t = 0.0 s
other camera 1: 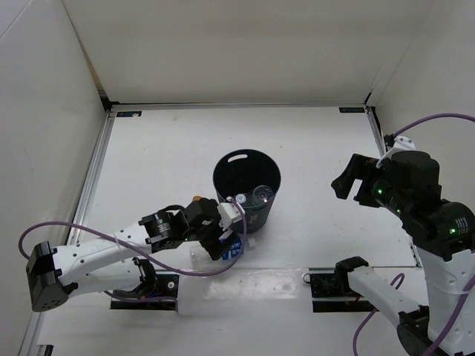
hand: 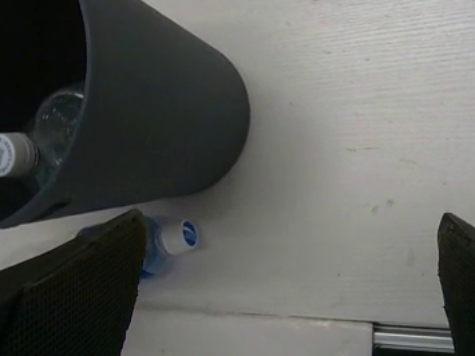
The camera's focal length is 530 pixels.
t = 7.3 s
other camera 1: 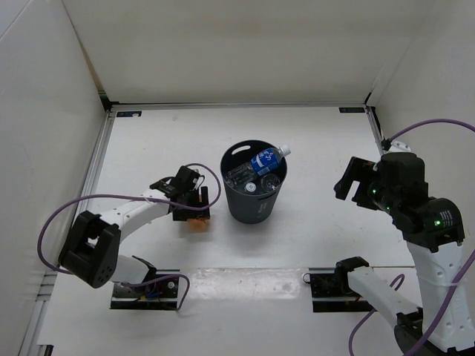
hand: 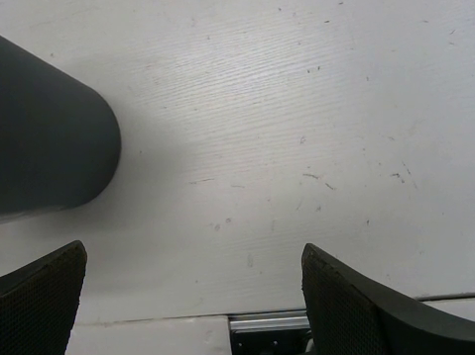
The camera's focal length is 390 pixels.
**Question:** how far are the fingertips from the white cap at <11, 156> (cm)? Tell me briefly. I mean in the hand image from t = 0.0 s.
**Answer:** approx 27.4cm

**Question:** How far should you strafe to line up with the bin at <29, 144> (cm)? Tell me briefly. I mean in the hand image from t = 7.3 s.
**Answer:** 12.8cm to the left.

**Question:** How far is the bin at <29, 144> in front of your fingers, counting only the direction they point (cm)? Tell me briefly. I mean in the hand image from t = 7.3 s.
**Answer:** 13.8cm forward.

